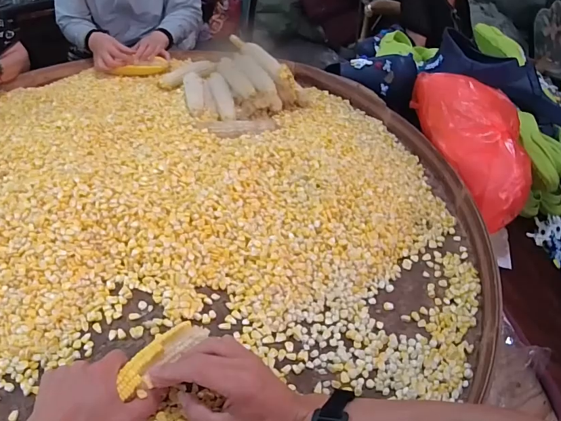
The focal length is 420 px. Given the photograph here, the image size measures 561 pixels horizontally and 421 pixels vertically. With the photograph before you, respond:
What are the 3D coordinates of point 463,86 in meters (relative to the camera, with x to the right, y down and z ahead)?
(0.337, -0.221, 0.671)

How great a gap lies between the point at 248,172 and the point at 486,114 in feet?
1.40

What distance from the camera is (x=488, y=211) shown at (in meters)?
0.66

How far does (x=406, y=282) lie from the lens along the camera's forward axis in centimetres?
57.9

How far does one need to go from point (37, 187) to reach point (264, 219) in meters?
0.34

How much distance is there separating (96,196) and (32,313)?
7.83 inches

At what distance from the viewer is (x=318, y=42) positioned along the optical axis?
9.207 feet

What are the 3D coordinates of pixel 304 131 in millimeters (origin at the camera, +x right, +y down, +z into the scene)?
(51, -154, 817)

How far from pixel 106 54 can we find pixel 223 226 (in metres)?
0.65

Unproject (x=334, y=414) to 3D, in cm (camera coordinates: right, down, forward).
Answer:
(6.0, 18.6, 35.7)

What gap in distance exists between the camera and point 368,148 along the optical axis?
791 millimetres

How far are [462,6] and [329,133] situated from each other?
3.683 feet

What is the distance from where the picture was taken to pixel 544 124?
0.85 meters

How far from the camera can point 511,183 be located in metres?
0.63

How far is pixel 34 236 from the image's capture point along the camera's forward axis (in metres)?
0.49

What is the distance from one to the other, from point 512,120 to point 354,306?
448 mm

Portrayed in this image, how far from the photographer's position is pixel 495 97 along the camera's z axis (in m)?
0.65

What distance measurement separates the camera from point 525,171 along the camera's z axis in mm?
645
